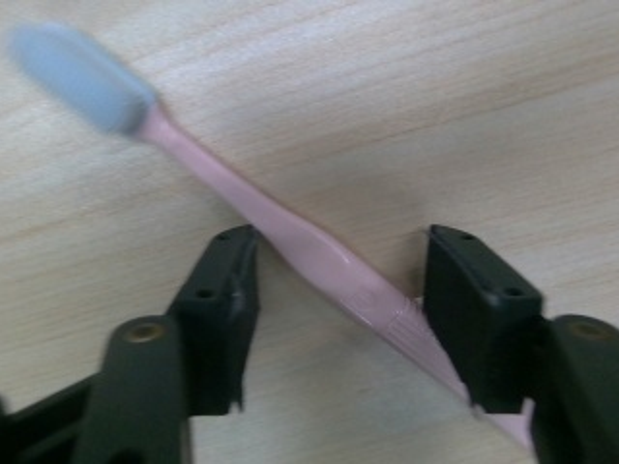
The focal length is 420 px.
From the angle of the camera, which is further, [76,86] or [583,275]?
[583,275]

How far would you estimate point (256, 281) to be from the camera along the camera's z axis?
0.312 feet

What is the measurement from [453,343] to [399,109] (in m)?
0.06

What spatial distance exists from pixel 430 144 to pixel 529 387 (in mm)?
58

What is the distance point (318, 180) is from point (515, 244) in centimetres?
5.5

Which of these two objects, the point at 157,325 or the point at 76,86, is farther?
the point at 76,86

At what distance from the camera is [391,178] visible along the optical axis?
0.341ft

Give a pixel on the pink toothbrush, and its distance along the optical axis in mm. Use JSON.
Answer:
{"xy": [298, 244], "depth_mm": 105}

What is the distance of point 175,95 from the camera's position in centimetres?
9.6

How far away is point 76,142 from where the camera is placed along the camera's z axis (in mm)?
96

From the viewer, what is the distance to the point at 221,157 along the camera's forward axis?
10.0 cm

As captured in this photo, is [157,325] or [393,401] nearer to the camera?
[157,325]

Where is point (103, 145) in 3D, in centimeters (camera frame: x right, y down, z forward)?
(-4.8, -2.0, 9.7)

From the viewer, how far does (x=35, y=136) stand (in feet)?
0.31

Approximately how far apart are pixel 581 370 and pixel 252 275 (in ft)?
0.19

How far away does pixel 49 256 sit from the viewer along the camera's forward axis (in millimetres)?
102

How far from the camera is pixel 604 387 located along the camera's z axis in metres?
0.05

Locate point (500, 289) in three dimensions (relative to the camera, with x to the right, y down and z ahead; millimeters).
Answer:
(31, 9, 69)
